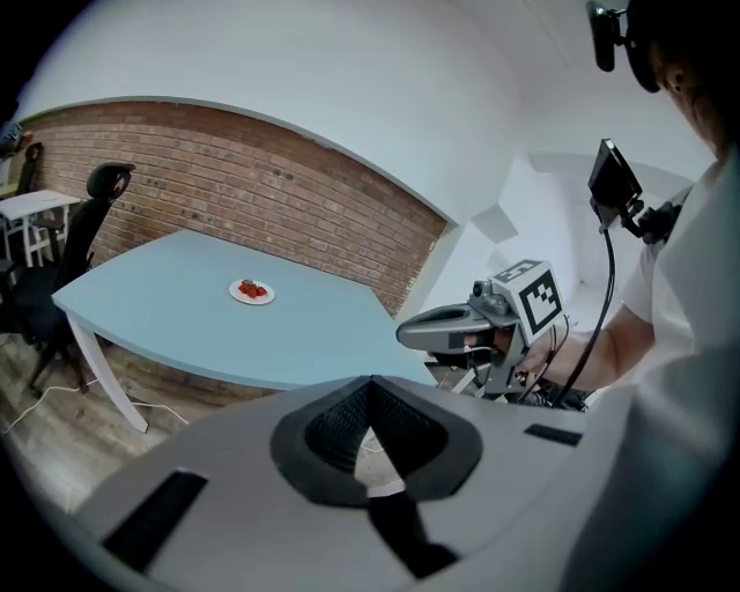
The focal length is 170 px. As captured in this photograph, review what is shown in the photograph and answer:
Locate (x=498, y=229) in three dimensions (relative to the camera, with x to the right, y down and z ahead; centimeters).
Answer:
(91.4, -46.0, 104.1)

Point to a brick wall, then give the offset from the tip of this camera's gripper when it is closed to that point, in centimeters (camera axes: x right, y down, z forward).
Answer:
(288, 185), offset (-43.0, -61.2, 65.7)

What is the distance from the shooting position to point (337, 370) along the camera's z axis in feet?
1.424

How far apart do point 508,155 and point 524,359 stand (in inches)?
53.74

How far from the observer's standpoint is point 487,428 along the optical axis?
1.86 inches

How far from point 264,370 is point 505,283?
1.473 feet

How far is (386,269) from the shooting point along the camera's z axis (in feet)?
3.937

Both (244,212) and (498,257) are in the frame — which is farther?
(498,257)

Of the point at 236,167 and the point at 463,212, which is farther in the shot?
the point at 463,212

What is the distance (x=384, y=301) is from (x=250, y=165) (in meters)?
1.192

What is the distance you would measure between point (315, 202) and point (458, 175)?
889mm

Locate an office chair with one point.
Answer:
[100, 190]

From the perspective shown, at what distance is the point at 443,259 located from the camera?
114.4 cm

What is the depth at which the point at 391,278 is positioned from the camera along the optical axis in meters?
1.246

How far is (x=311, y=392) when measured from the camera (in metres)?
0.080

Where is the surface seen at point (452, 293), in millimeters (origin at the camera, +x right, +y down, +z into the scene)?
(620, -6, 1248)

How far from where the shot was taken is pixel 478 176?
93.7 cm

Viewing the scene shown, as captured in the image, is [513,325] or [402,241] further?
[402,241]

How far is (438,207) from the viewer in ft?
3.178
